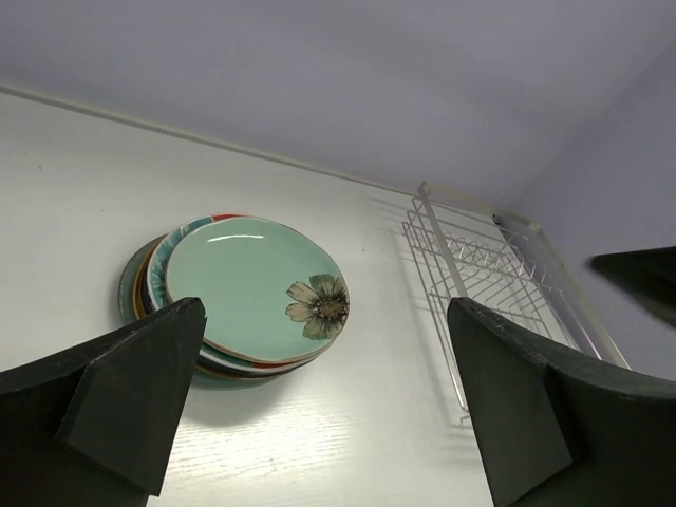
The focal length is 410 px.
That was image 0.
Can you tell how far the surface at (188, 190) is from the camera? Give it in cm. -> That's 59.2 cm.
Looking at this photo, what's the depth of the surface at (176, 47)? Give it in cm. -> The surface at (176, 47) sits about 60.9 cm away.
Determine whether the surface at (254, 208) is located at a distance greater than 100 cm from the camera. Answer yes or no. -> No.
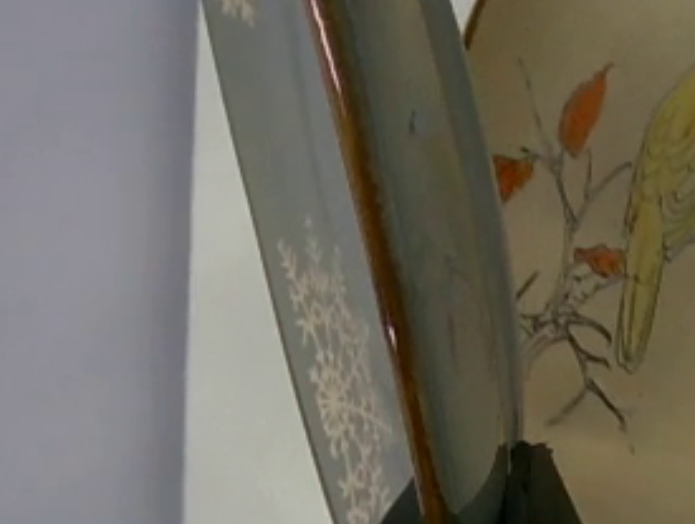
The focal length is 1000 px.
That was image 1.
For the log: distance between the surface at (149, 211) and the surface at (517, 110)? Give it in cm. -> Around 34.0 cm.
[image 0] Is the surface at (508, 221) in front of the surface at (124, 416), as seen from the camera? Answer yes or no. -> No.
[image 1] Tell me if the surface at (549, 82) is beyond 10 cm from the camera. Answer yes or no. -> Yes.
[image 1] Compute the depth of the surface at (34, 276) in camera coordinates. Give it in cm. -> About 58.7 cm from the camera.
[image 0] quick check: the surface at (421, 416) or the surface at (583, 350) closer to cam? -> That's the surface at (421, 416).
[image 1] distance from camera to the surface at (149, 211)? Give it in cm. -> Looks like 61.2 cm.
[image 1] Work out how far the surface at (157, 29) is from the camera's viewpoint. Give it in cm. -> It's 60.0 cm away.
